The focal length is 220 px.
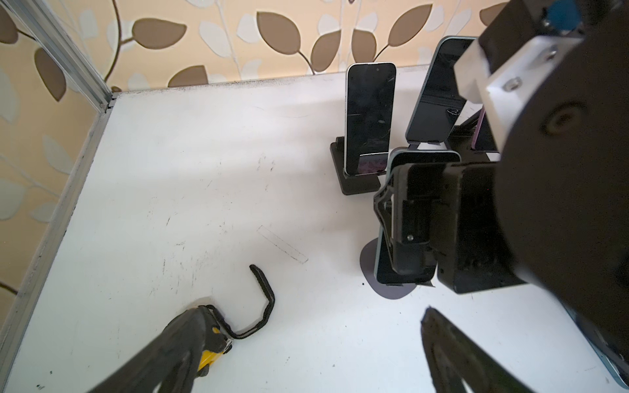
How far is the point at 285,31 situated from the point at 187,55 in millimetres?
233

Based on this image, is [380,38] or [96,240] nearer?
[96,240]

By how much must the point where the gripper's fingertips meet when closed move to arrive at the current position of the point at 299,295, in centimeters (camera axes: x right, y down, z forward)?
(-1.9, 7.6, 20.3)

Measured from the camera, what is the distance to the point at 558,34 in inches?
4.13

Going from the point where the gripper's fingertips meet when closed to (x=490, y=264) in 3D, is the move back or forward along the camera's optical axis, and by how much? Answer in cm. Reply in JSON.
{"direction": "forward", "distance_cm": 2.6}

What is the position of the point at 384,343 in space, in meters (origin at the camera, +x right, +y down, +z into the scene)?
(0.087, 0.172, 0.273)

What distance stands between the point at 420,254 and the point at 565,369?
31.2cm

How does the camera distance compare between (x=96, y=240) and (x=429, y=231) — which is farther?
(x=96, y=240)

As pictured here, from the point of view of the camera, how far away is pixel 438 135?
0.37 metres

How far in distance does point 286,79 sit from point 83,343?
0.57 meters

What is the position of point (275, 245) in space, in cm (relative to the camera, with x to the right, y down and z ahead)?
(-5.8, 7.0, 33.2)

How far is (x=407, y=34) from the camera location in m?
0.58

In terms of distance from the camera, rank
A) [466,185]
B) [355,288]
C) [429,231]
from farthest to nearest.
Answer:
[355,288] → [429,231] → [466,185]

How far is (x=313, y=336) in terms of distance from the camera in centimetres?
27.3

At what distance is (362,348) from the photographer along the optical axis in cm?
26.9

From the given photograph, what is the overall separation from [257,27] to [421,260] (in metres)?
0.56

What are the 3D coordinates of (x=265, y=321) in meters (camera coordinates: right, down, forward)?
(-0.061, 0.148, 0.275)

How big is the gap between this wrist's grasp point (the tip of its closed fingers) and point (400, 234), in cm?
7.3

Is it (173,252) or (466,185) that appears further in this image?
(173,252)

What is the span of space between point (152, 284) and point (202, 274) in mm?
64

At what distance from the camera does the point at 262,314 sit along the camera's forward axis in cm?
28.3

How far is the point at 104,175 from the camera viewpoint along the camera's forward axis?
1.254ft

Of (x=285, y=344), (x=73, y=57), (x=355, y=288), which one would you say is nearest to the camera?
(x=285, y=344)

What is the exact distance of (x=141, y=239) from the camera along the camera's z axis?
1.072 feet

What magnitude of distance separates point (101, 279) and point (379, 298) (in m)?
0.38

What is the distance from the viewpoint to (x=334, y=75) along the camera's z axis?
0.57m

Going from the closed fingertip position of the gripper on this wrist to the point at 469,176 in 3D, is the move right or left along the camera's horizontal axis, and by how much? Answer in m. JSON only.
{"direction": "right", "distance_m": 0.080}
